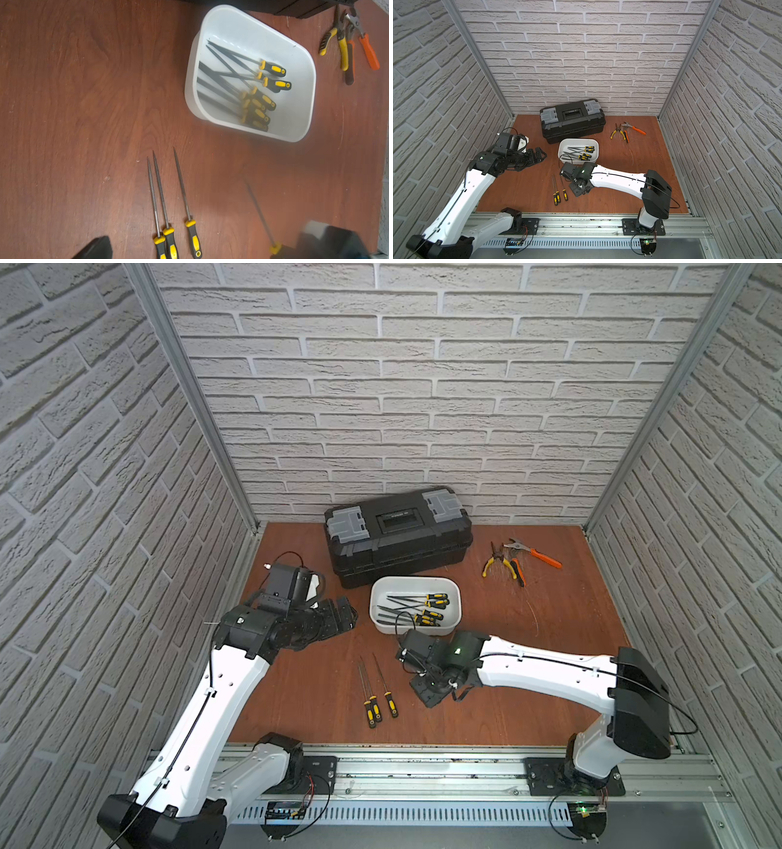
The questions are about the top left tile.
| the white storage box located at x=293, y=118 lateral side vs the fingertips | right |
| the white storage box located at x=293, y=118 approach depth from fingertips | 30cm |
